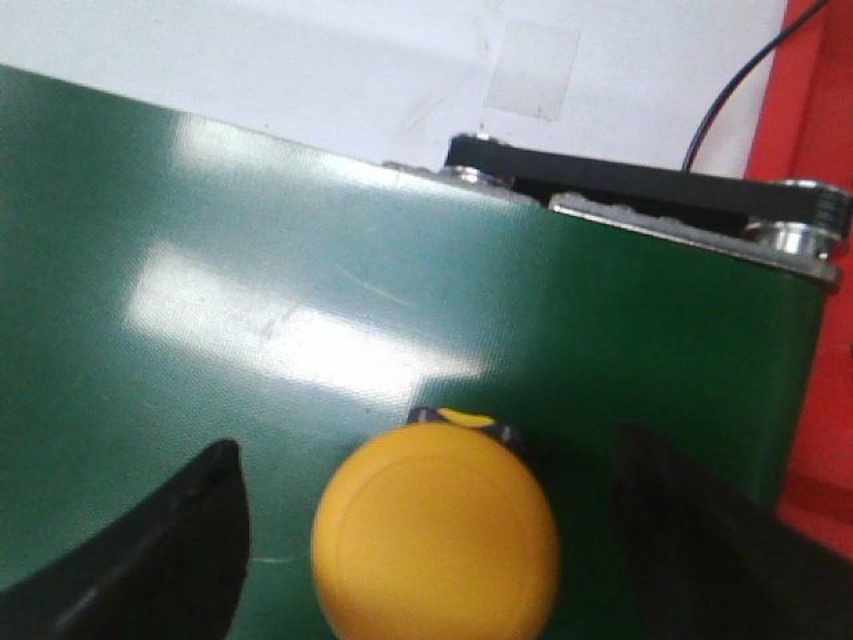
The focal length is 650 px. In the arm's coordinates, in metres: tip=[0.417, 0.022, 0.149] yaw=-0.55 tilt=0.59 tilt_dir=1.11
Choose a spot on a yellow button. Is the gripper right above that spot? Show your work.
Yellow button: pixel (433, 540)
Where the gripper would land: (439, 484)
Error right in the image ≈ -0.001 m
Error up in the image ≈ -0.009 m
Image right, in the arm's axes = (cos(yaw), sin(yaw)) = (cos(-0.55), sin(-0.55)) = (0.853, -0.523)
Image up, in the arm's axes = (-sin(yaw), cos(yaw)) = (0.523, 0.853)
Move = error right · image right + error up · image up = -0.001 · (0.853, -0.523) + (-0.009) · (0.523, 0.853) = (-0.006, -0.007) m
Goal = tip + move = (0.417, 0.022) + (-0.006, -0.007) = (0.411, 0.015) m
Length of the move = √((-0.006)² + (-0.007)²) = 0.009 m
Lined up (within 0.02 m)? 0.009 < 0.02, so yes
